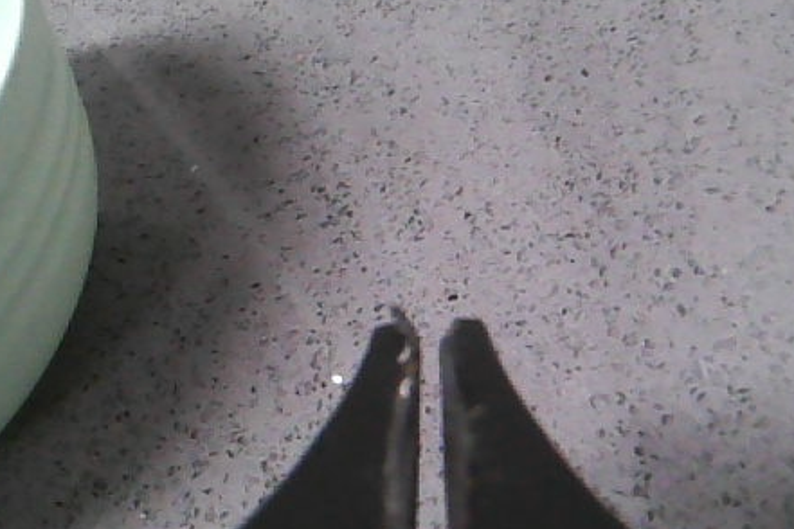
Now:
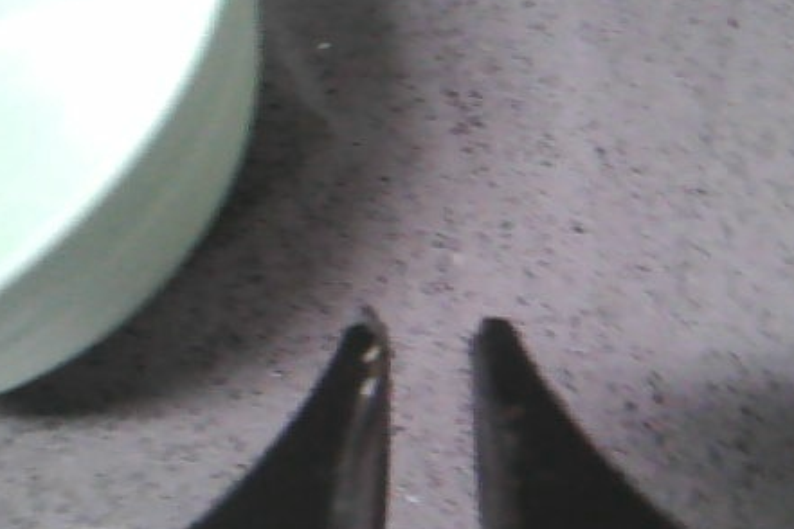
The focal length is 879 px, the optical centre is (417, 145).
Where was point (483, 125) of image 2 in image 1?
[353, 213]
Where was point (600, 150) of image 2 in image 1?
[471, 214]
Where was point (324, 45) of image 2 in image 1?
[195, 168]
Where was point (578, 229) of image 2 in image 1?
[456, 297]
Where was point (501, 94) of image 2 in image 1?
[369, 180]
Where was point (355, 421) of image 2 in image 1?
on the gripper
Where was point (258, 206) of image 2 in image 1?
[126, 338]
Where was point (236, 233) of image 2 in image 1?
[103, 370]
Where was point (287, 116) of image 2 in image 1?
[156, 242]
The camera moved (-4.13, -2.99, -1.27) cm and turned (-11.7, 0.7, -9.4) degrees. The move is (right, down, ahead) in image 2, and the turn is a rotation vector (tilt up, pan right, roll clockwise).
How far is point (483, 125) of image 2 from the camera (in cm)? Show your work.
Same point in image 1: (353, 213)
Lens distortion: small
Corrected for the turn = (353, 213) rotated by (11.7, -0.7, 9.4) degrees = (346, 21)
Parallax in x = 346 - 483 = -137 px
Pixels from centre = 346 - 417 = -71 px
Depth = (focal length * move right - pixels from centre * move ahead) / parallax = (879 * (-4.13) - (-71) * (-1.27)) / (-137) = (-3630.27 - 90.17) / (-137) = -3720.44 / (-137) = 27.2 cm
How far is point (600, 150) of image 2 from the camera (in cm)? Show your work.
Same point in image 1: (471, 214)
Lens distortion: small
Corrected for the turn = (471, 214) rotated by (11.7, -0.7, 9.4) degrees = (463, 42)
Parallax in x = 463 - 600 = -137 px
Pixels from centre = 463 - 417 = 46 px
Depth = (focal length * move right - pixels from centre * move ahead) / parallax = (879 * (-4.13) - 46 * (-1.27)) / (-137) = (-3630.27 - (-58.42)) / (-137) = -3571.85 / (-137) = 26.1 cm
